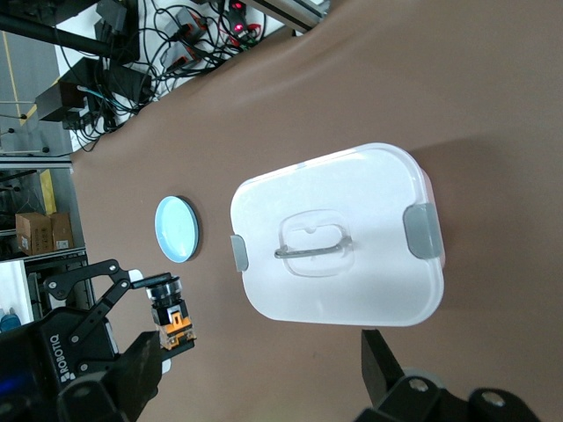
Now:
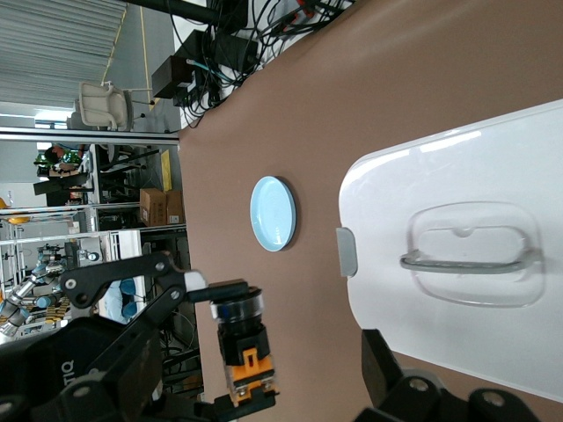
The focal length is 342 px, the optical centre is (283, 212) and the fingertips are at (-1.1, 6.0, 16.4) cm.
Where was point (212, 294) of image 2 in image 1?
[147, 282]
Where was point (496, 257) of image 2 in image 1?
[329, 243]
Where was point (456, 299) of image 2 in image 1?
[311, 274]
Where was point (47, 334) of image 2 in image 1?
[36, 320]
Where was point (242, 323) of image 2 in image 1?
[169, 297]
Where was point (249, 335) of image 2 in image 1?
[173, 305]
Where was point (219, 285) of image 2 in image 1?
[151, 276]
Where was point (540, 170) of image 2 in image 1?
[345, 189]
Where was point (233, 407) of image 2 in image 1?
[168, 351]
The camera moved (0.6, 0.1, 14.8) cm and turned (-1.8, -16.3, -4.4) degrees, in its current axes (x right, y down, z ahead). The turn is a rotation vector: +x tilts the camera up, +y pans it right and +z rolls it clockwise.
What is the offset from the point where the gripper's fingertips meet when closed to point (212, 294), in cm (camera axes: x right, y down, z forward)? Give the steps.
In image 1: (147, 282)
Lens distortion: small
With the camera's turn undone = (147, 282) rotated by (1.8, 16.3, 4.4) degrees = (247, 260)
Disparity in x = 247 - 212 = 35 px
Pixels from centre = 247 - 283 = -36 px
Depth = (focal length * move right - pixels from centre * move ahead) / disparity = (342 * 0.6 - (-36) * 14.8) / 35 = (205.2 - (-532.8)) / 35 = 738 / 35 = 21.1 cm
Right of the camera = (x - centre x) * depth / focal length = (212 - 283) * 21.1 / 342 = -4.4 cm
Down from the camera = (y - centre y) * depth / focal length = (294 - 212) * 21.1 / 342 = 5.1 cm
Offset = (right, down, depth) - fingertips = (-4.4, 5.1, 21.1) - (-1.1, 6.0, 16.4) = (-3.3, -0.9, 4.7) cm
Between the fingers? no
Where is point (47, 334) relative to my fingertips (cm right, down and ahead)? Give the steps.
In image 1: (36, 320)
Lens distortion: small
With the camera's turn undone = (36, 320) rotated by (1.8, 16.3, 4.4) degrees = (157, 281)
Disparity in x = 157 - 47 = 110 px
Pixels from centre = 157 - 283 = -126 px
Depth = (focal length * move right - pixels from centre * move ahead) / disparity = (342 * 0.6 - (-126) * 14.8) / 110 = (205.2 - (-1864.8)) / 110 = 2070 / 110 = 18.8 cm
Right of the camera ~ -13.2 cm
Down from the camera ~ 6.8 cm
Offset = (right, down, depth) - fingertips = (-13.2, 6.8, 18.8) - (-1.1, 6.0, 16.4) = (-12.1, 0.8, 2.4) cm
Between the fingers? no
